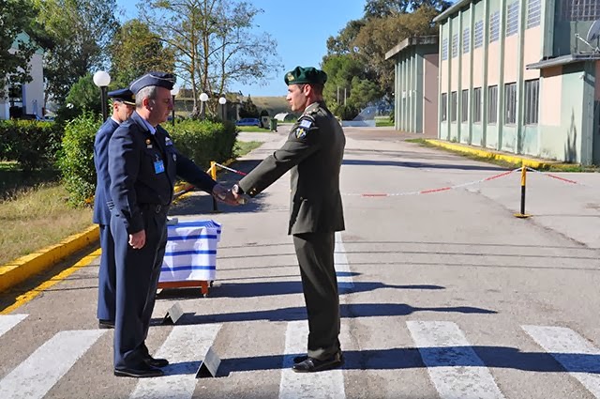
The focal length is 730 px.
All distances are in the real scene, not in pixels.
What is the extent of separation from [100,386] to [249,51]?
26850mm

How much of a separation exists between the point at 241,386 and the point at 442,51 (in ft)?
136

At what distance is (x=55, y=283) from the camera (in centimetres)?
786

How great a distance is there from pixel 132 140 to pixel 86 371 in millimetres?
1676

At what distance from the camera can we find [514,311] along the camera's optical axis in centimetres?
660

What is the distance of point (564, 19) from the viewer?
24938mm

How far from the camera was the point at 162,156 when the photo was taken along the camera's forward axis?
16.4 ft

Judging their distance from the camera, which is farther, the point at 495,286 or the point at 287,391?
the point at 495,286

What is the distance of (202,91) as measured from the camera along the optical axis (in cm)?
3097

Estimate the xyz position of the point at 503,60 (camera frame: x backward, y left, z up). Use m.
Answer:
(-30.55, -8.57, 5.83)

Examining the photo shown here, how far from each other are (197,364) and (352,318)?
165cm

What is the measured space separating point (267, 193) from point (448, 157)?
15270mm

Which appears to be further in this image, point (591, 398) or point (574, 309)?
point (574, 309)

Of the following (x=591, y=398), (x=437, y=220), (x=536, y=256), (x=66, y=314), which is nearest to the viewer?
(x=591, y=398)

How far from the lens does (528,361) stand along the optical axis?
5.21 metres

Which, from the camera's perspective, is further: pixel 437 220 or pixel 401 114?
pixel 401 114

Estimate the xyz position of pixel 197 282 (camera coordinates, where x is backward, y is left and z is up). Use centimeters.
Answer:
(-705, 100, -80)

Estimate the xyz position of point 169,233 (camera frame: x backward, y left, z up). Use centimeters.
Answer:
(-700, 126, -33)

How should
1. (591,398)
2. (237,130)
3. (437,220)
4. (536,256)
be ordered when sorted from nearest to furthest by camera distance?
(591,398)
(536,256)
(437,220)
(237,130)

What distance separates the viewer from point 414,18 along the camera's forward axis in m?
76.3

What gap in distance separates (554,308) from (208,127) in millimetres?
16012

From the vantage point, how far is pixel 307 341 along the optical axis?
17.3 feet

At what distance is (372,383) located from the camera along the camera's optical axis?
477 cm
